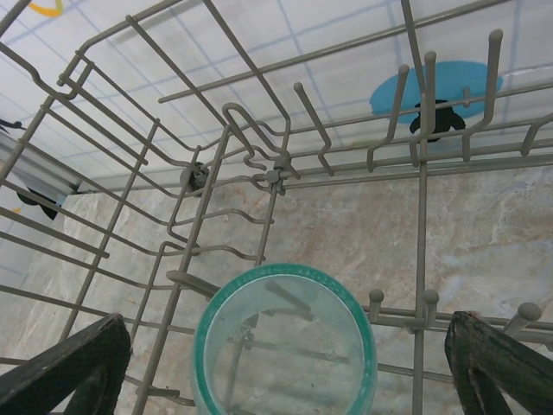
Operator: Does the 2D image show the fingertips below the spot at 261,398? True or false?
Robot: False.
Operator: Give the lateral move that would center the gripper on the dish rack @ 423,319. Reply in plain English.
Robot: The off-center distance of the dish rack @ 423,319 from the gripper centerline is 7.0 centimetres to the right.
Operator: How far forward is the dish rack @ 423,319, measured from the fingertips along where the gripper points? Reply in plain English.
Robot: Looking down the gripper's axis, the fingertips are behind the dish rack @ 423,319 by 5.8 centimetres.
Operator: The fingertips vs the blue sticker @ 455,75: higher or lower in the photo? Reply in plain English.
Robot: In the photo, the fingertips appear lower than the blue sticker @ 455,75.
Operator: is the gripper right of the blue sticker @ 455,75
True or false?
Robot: False
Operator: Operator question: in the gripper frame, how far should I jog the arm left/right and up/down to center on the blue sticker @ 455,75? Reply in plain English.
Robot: To center the blue sticker @ 455,75 on the tool axis, the gripper moves 11.6 centimetres to the right and 5.4 centimetres up.
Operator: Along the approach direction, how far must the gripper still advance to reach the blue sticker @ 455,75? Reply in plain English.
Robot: The fingertips would draw level with the blue sticker @ 455,75 after a forward move of 17.7 centimetres.
